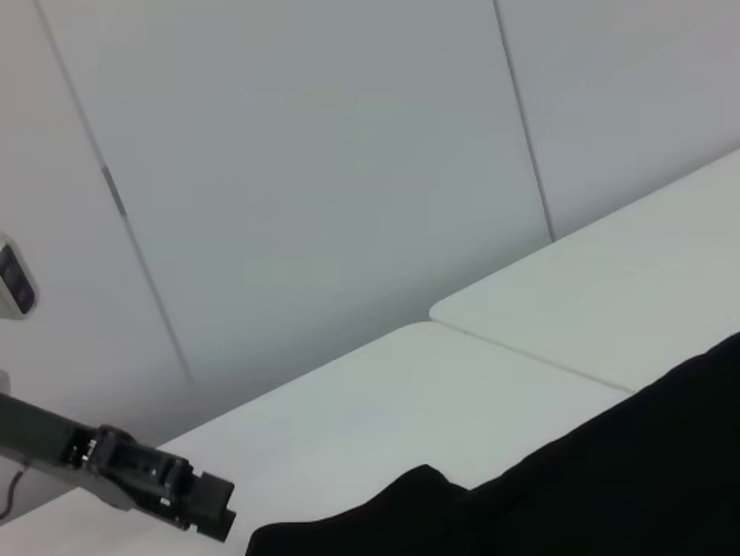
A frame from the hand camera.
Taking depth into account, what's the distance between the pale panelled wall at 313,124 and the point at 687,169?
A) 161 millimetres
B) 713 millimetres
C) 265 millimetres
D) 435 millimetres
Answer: D)
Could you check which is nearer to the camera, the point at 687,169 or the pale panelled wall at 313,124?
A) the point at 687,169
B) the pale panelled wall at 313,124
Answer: B)
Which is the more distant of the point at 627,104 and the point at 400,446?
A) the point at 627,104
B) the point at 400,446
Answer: A)
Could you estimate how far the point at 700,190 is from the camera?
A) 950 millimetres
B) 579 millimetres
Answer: A)
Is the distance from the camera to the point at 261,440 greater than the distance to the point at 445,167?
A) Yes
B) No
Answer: B)
